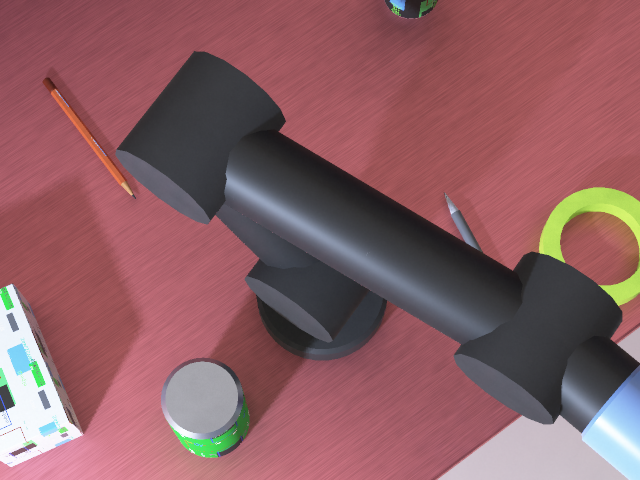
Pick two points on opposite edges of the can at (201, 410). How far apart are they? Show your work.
Real size ~ 6.4 cm
Endpoints: (173, 428), (241, 385)
Size in pixels = sqrt((241 - 173)**2 + (428 - 385)**2) = 80 px
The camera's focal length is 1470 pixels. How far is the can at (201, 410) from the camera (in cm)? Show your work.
Depth = focal length * real size / size in pixels = 1470 * 6.4 / 80 = 117.6 cm
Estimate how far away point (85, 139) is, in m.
1.36
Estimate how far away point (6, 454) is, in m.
1.23
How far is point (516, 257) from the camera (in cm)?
133.4
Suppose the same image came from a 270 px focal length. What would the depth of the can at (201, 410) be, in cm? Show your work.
Depth = focal length * real size / size in pixels = 270 * 6.4 / 80 = 21.6 cm
